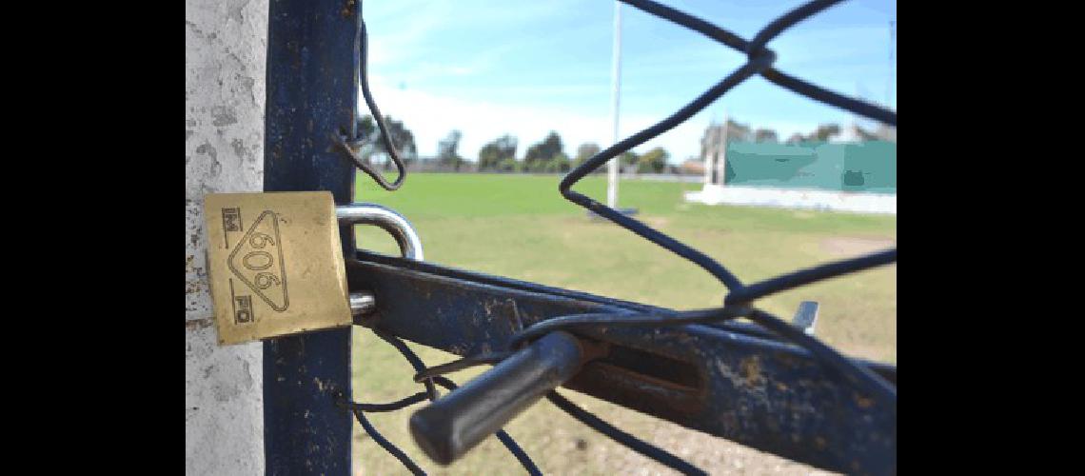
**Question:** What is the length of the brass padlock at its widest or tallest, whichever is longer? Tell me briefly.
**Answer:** In the real world, the longest dimension of the brass padlock is about 7.8 cm.

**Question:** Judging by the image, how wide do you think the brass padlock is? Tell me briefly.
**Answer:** The span of the brass padlock from edge to edge is 5.3 cm.

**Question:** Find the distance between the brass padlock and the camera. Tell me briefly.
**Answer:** The depth of the brass padlock is 28.7 cm.

